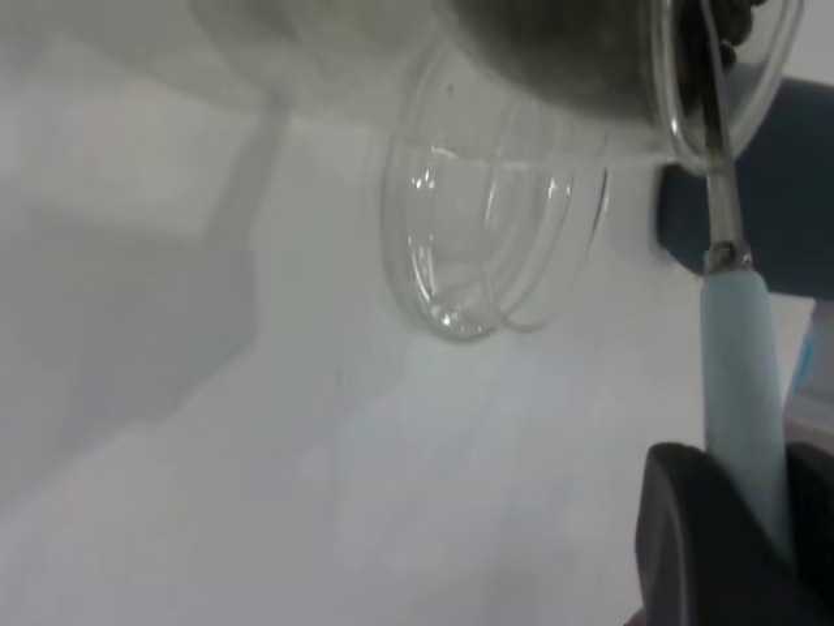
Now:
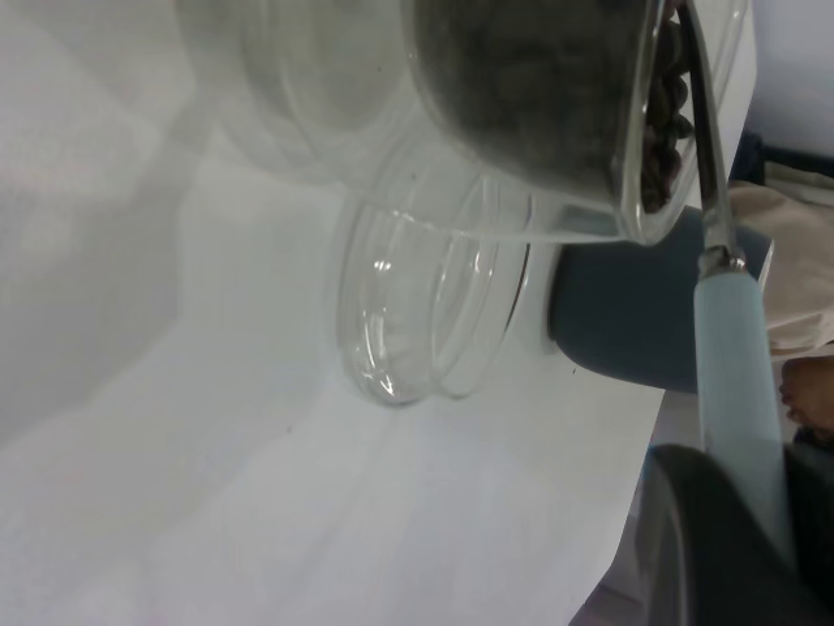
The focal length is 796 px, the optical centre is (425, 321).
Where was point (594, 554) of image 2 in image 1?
hidden
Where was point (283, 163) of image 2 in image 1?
[284, 103]
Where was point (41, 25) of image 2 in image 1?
out of view
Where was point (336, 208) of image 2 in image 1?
[359, 142]
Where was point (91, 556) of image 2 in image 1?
[126, 513]
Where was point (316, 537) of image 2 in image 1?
[383, 475]
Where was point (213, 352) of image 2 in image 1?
[230, 308]
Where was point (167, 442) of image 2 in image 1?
[193, 400]
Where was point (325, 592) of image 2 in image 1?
[402, 526]
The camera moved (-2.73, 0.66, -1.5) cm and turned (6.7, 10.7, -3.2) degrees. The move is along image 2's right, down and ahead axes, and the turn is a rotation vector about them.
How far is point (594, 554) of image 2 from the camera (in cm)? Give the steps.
Match in image 1: hidden, so can't triangulate
Depth ~ 81.1 cm
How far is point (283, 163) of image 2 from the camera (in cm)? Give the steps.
Match in image 1: (284, 103)
Lens distortion: small
Without the rotation = (284, 103) rotated by (-6.7, -10.7, 3.2) degrees = (140, 180)
Shift in x = 140 - 283 = -143 px
Pixels from centre = 140 - 425 = -285 px
Depth = (focal length * move right - pixels from centre * move ahead) / shift = (796 * (-2.73) - (-285) * (-1.5)) / (-143) = (-2173.08 - 427.5) / (-143) = -2600.58 / (-143) = 18.2 cm
